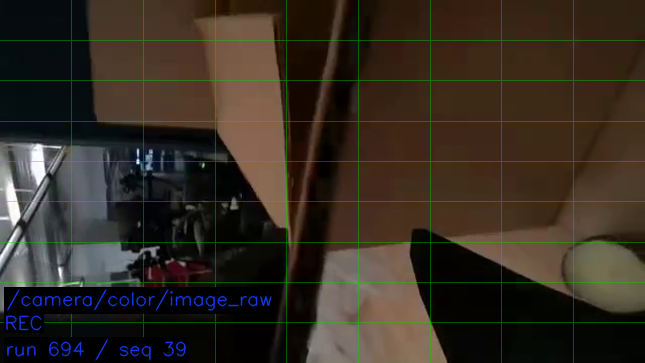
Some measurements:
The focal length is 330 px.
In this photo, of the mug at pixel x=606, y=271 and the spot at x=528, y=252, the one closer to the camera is the mug at pixel x=606, y=271.
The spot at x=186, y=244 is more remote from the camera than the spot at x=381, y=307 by 86.0 in.
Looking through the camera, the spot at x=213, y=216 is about 16.0 in away.
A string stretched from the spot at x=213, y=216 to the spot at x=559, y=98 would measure 14.4 in.
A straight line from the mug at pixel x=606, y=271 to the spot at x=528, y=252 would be 3.0 in long.
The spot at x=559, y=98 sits 8.9 in from the camera.
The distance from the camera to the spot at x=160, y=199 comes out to 115.1 in.
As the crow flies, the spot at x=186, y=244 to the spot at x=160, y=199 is 20.7 in.
